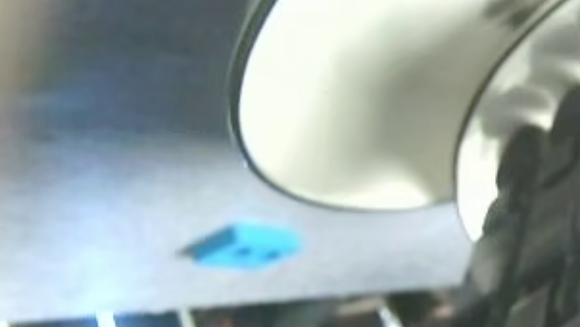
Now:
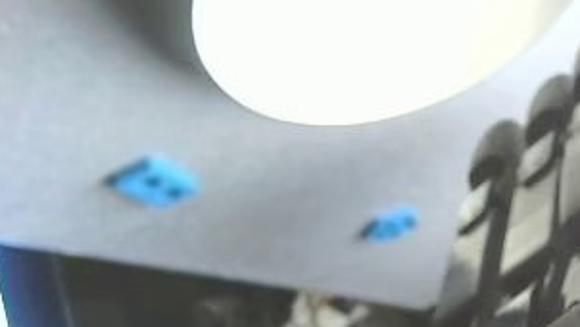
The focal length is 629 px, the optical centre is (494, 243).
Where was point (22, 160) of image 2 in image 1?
[70, 254]
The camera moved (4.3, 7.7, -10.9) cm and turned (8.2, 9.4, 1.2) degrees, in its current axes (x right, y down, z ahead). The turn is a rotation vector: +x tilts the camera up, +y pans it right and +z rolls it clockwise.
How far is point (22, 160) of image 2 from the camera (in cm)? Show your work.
Match in image 1: (70, 254)
Lens distortion: small
Without the rotation = (70, 254) rotated by (-8.2, -9.4, -1.2) degrees = (-108, 365)
Disparity in y = 365 - 160 = 205 px
Pixels from centre = 365 - 243 = 122 px
Depth = (focal length * move down - pixels from centre * move ahead) / disparity = (629 * 7.7 - 122 * (-10.9)) / 205 = (4843.3 - (-1329.8)) / 205 = 6173.1 / 205 = 30.1 cm
